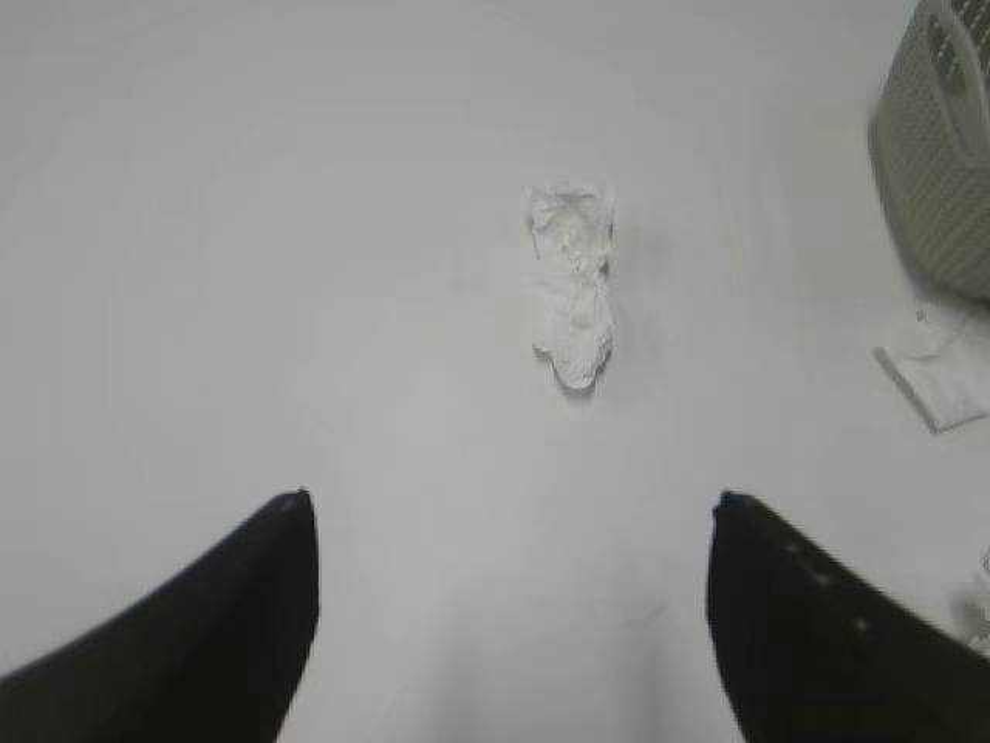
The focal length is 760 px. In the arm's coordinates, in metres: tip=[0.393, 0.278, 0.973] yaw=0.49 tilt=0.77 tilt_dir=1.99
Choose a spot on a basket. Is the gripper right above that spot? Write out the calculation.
Basket: pixel (930, 138)
Where the gripper would land: (467, 632)
Gap right in the image ~ 0.200 m
Gap up in the image ~ 0.209 m
Image right, in the arm's axes = (cos(yaw), sin(yaw)) = (cos(0.49), sin(0.49)) = (0.882, 0.471)
Image up, in the arm's axes = (-sin(yaw), cos(yaw)) = (-0.471, 0.882)
Move = gap right * image right + gap up * image up = 0.200 * (0.882, 0.471) + 0.209 * (-0.471, 0.882) = (0.078, 0.279) m
Target = tip + move = (0.393, 0.278) + (0.078, 0.279) = (0.471, 0.557) m
Length of the move = sqrt(0.078**2 + 0.279**2) = 0.290 m
Lined up (within 0.02 m)? 0.290 >= 0.02, so no
